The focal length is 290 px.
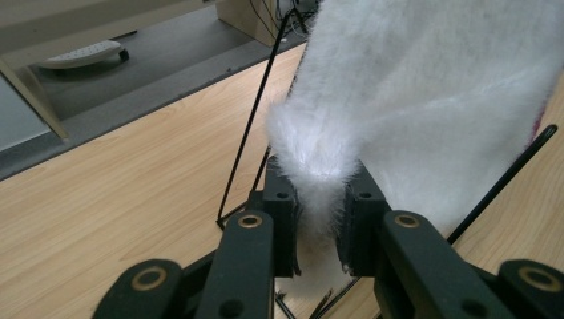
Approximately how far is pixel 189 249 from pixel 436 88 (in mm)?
242

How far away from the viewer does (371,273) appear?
83 millimetres

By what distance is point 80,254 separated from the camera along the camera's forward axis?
0.266 metres

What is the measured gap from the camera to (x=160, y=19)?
121.1 cm

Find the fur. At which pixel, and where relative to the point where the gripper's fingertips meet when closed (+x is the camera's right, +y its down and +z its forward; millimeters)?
[319, 180], offset (2, -1, -26)

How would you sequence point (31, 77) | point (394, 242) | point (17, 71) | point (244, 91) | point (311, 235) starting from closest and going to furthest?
1. point (394, 242)
2. point (311, 235)
3. point (244, 91)
4. point (17, 71)
5. point (31, 77)

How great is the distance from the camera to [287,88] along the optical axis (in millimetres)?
433

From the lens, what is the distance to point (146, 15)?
3.829 feet

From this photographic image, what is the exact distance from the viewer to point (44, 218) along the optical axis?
0.962 feet

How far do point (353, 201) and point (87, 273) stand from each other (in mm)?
276

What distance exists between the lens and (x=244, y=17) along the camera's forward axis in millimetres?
1732

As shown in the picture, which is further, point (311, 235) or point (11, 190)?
point (11, 190)

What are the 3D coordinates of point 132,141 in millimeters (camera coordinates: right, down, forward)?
(-190, -23, 365)

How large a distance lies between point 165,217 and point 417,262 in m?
0.278

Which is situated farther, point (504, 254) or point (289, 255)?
point (504, 254)

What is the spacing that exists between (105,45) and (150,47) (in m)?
0.261

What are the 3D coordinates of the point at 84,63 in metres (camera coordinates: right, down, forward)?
(-1.001, -0.490, 1.449)

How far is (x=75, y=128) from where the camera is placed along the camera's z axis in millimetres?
1244
